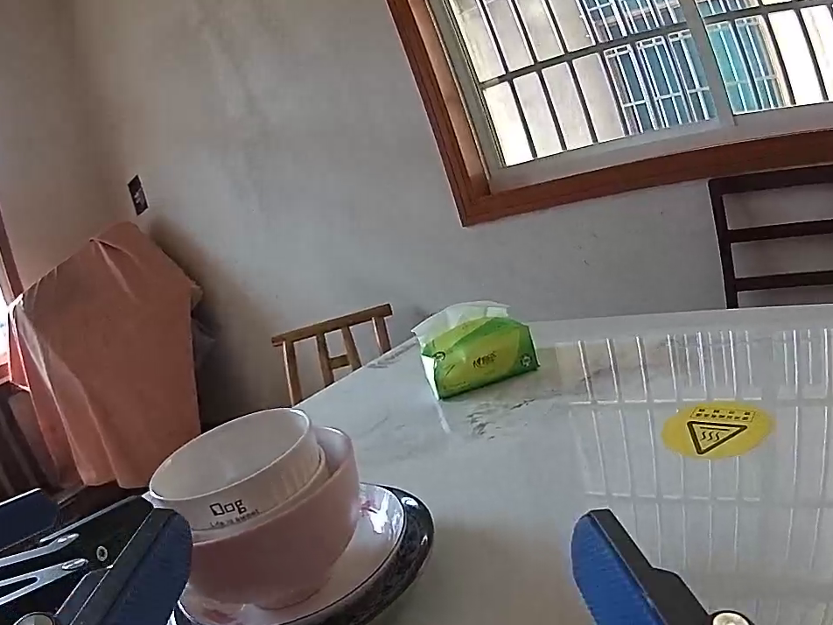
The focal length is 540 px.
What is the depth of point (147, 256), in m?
2.372
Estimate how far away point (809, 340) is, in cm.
45.2
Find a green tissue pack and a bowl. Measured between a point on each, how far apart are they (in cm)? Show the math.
Green tissue pack: at (472, 344), depth ~ 64.3 cm
Bowl: at (278, 558), depth ~ 27.8 cm
Offset in the image plane ~ 21.2 cm
Depth offset = 64.3 - 27.8 = 36.5 cm
Distance = sqrt(offset in the image plane**2 + depth offset**2) = sqrt(21.2**2 + 36.5**2) = 42.2 cm
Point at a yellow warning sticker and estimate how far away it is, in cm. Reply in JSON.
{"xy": [706, 431], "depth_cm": 38.6}
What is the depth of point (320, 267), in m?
1.898
